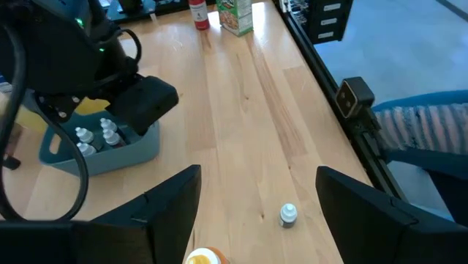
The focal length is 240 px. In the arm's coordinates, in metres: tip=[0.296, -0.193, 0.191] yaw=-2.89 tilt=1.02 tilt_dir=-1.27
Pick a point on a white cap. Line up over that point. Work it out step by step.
White cap: at (288, 209)
Where the gripper would land: (260, 260)
Gap right in the image ≈ 0.033 m
Gap up in the image ≈ 0.040 m
Image right, in the arm's axes = (cos(yaw), sin(yaw)) = (cos(-2.89), sin(-2.89)) = (-0.969, -0.249)
Image up, in the arm's axes = (-sin(yaw), cos(yaw)) = (0.249, -0.969)
Move = gap right × image right + gap up × image up = 0.033 × (-0.969, -0.249) + 0.040 × (0.249, -0.969) = (-0.022, -0.047) m
New position = tip + move = (0.296, -0.193) + (-0.022, -0.047) = (0.274, -0.240) m
Length of the move = √((-0.022)² + (-0.047)²) = 0.052 m
Lined up before the move (within 0.02 m)? 0.052 ≥ 0.02, so no
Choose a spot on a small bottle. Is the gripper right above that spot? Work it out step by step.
Small bottle: at (112, 138)
Where the gripper would land: (260, 260)
Gap right in the image ≈ -0.203 m
Gap up in the image ≈ 0.153 m
Image right, in the arm's axes = (cos(yaw), sin(yaw)) = (cos(-2.89), sin(-2.89)) = (-0.969, -0.249)
Image up, in the arm's axes = (-sin(yaw), cos(yaw)) = (0.249, -0.969)
Move = gap right × image right + gap up × image up = -0.203 × (-0.969, -0.249) + 0.153 × (0.249, -0.969) = (0.235, -0.098) m
New position = tip + move = (0.296, -0.193) + (0.235, -0.098) = (0.531, -0.291) m
Length of the move = √(0.235² + (-0.098)²) = 0.255 m
Lined up (within 0.02 m)? 0.255 ≥ 0.02, so no
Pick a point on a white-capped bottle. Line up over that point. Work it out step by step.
White-capped bottle: at (85, 135)
Where the gripper would land: (260, 260)
Gap right in the image ≈ -0.246 m
Gap up in the image ≈ 0.159 m
Image right, in the arm's axes = (cos(yaw), sin(yaw)) = (cos(-2.89), sin(-2.89)) = (-0.969, -0.249)
Image up, in the arm's axes = (-sin(yaw), cos(yaw)) = (0.249, -0.969)
Move = gap right × image right + gap up × image up = -0.246 × (-0.969, -0.249) + 0.159 × (0.249, -0.969) = (0.278, -0.093) m
New position = tip + move = (0.296, -0.193) + (0.278, -0.093) = (0.574, -0.286) m
Length of the move = √(0.278² + (-0.093)²) = 0.293 m
Lined up before the move (within 0.02 m)? 0.293 ≥ 0.02, so no
